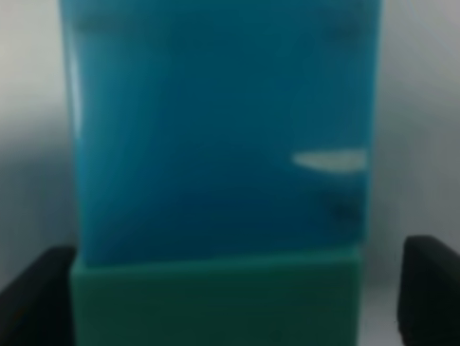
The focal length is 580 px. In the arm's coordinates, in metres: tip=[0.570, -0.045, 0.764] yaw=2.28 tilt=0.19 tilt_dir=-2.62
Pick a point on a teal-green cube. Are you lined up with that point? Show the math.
Teal-green cube: pixel (213, 304)
Where the gripper would land: (227, 268)
Gap right in the picture ≈ -0.005 m
Gap up in the picture ≈ 0.010 m, ignoring height (the point only appears below the landing spot because of the viewpoint)
Picture right, in the arm's axes = (cos(yaw), sin(yaw)) = (cos(2.28), sin(2.28)) = (-0.651, 0.759)
Picture up, in the arm's axes = (-sin(yaw), cos(yaw)) = (-0.759, -0.651)
Move = gap right × picture right + gap up × picture up = -0.005 × (-0.651, 0.759) + 0.010 × (-0.759, -0.651) = (-0.004, -0.010) m
Goal = tip + move = (0.570, -0.045) + (-0.004, -0.010) = (0.566, -0.055) m
Distance to move = √((-0.004)² + (-0.010)²) = 0.011 m
Lined up (within 0.02 m)? 0.011 < 0.02, so yes
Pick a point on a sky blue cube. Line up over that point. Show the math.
Sky blue cube: pixel (218, 109)
Where the gripper would land: (227, 268)
Gap right in the picture ≈ -0.004 m
Gap up in the picture ≈ 0.039 m
Picture right, in the arm's axes = (cos(yaw), sin(yaw)) = (cos(2.28), sin(2.28)) = (-0.651, 0.759)
Picture up, in the arm's axes = (-sin(yaw), cos(yaw)) = (-0.759, -0.651)
Move = gap right × picture right + gap up × picture up = -0.004 × (-0.651, 0.759) + 0.039 × (-0.759, -0.651) = (-0.027, -0.028) m
Goal = tip + move = (0.570, -0.045) + (-0.027, -0.028) = (0.543, -0.073) m
Distance to move = √((-0.027)² + (-0.028)²) = 0.039 m
Lined up before the move (within 0.02 m)? 0.039 ≥ 0.02, so no
